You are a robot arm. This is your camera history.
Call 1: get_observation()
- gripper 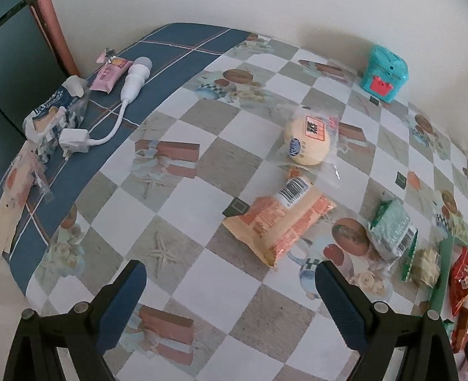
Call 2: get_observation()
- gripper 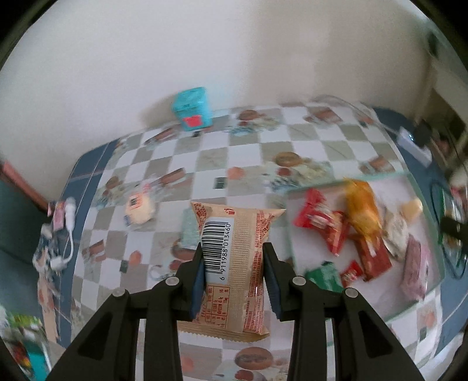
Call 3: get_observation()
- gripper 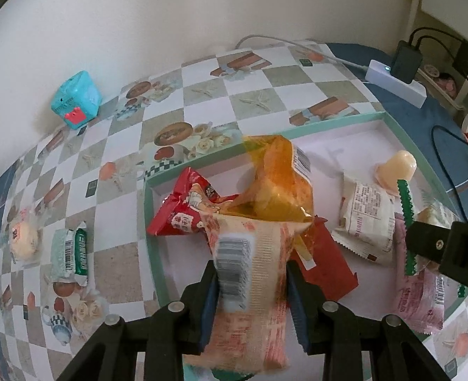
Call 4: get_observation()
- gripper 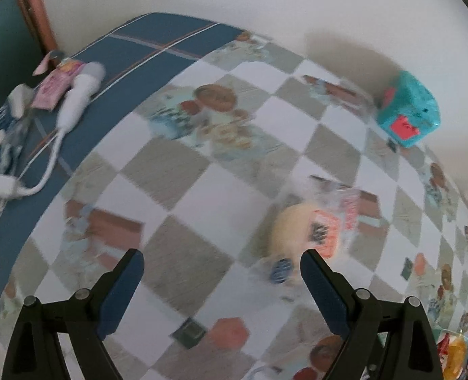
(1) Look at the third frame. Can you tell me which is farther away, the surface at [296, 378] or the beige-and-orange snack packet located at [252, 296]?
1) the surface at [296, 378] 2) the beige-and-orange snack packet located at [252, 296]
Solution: 1) the surface at [296, 378]
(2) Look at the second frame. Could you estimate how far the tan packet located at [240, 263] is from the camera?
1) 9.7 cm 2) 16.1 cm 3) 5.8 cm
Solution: 1) 9.7 cm
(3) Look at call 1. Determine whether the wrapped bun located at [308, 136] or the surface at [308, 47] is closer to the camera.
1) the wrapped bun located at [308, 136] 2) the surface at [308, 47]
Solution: 1) the wrapped bun located at [308, 136]
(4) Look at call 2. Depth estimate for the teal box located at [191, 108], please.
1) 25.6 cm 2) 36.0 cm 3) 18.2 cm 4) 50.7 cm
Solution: 2) 36.0 cm
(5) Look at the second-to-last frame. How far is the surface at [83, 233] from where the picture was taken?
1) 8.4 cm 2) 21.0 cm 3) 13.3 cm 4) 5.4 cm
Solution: 2) 21.0 cm
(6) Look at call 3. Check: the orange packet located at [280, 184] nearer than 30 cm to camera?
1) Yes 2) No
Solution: 1) Yes
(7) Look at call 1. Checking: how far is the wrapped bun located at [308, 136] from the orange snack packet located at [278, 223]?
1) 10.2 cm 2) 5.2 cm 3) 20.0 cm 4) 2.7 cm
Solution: 1) 10.2 cm
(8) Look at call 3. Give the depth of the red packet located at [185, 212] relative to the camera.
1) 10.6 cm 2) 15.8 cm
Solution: 2) 15.8 cm
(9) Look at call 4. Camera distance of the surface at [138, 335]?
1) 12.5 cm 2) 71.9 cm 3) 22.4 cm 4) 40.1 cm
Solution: 1) 12.5 cm
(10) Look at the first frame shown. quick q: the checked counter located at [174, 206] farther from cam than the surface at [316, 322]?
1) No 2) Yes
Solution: 2) Yes
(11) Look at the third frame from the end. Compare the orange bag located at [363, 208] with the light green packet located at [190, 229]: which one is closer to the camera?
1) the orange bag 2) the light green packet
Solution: 1) the orange bag
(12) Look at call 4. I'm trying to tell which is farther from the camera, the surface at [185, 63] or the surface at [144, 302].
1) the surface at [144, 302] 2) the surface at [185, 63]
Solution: 2) the surface at [185, 63]
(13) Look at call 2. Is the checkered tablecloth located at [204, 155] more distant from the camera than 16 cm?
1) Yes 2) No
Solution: 1) Yes
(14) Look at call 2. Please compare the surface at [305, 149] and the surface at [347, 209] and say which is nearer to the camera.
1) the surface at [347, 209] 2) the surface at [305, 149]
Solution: 1) the surface at [347, 209]
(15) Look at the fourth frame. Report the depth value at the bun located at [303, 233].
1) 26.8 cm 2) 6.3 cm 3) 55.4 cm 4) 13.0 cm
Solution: 4) 13.0 cm
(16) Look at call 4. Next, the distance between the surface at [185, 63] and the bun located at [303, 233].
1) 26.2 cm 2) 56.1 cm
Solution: 1) 26.2 cm
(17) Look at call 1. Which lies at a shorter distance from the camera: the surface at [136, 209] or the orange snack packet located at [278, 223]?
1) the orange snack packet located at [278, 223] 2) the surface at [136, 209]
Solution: 1) the orange snack packet located at [278, 223]
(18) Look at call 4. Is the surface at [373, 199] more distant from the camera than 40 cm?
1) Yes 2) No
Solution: 2) No
